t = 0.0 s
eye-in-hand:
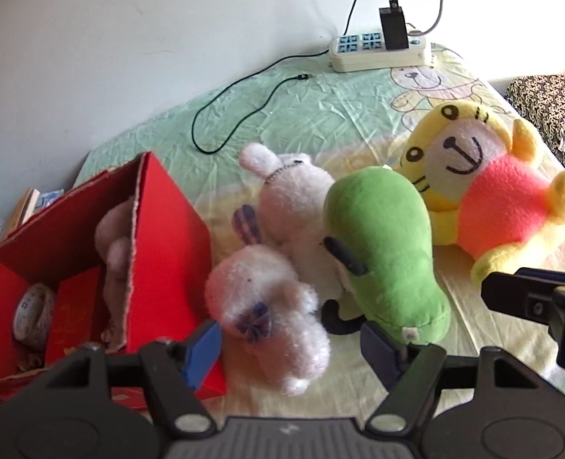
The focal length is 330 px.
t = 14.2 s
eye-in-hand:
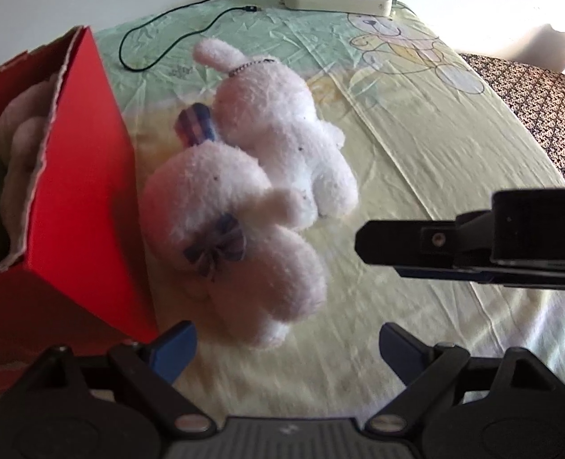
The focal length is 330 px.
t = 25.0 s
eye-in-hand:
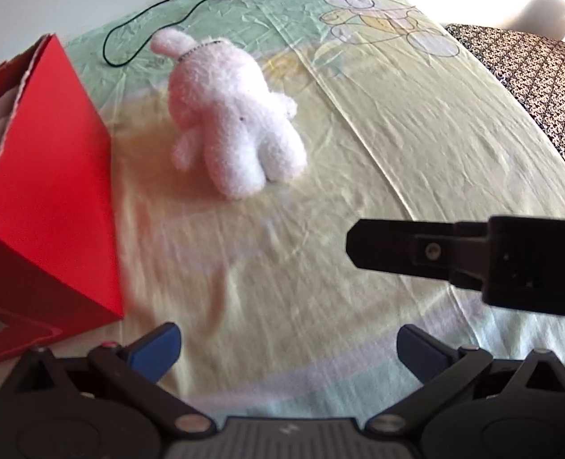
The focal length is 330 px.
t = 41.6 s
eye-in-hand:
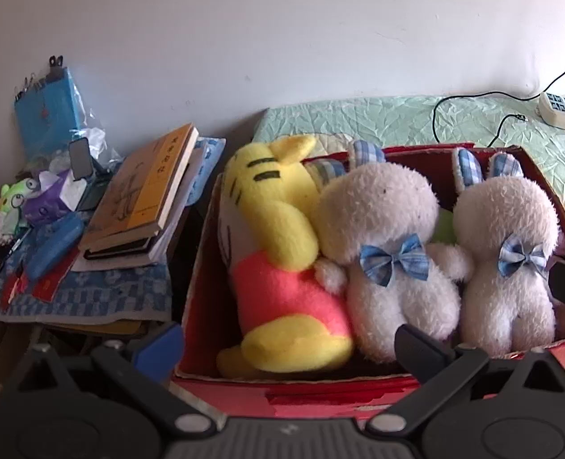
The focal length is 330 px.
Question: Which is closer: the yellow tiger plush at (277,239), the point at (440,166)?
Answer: the yellow tiger plush at (277,239)

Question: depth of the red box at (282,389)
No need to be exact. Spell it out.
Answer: sixteen centimetres

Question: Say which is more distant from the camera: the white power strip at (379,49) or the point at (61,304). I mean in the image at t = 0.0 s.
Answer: the white power strip at (379,49)

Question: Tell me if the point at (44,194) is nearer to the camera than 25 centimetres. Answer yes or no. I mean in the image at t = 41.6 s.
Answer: no

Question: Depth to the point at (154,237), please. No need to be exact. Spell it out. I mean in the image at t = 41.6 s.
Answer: forty-four centimetres

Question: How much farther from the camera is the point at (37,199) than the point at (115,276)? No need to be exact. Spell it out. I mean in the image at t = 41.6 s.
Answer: fifteen centimetres

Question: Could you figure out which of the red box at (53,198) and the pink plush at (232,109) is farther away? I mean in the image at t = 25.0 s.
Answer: the pink plush

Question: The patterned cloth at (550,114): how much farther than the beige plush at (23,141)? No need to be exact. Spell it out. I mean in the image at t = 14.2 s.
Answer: forty-one centimetres

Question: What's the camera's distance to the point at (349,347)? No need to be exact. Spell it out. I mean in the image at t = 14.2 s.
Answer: eighteen centimetres

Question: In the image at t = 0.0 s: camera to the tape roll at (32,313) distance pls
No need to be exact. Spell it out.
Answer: thirty-five centimetres

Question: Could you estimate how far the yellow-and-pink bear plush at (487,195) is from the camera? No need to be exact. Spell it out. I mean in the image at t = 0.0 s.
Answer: twenty-two centimetres

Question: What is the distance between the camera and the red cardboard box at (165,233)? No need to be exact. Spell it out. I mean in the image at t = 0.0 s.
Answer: twenty-six centimetres

